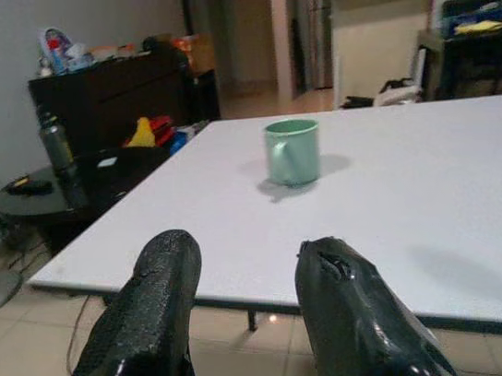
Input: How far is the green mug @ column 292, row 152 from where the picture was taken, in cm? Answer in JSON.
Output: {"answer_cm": 50.5}
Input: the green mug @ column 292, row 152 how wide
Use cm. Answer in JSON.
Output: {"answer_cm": 7.1}
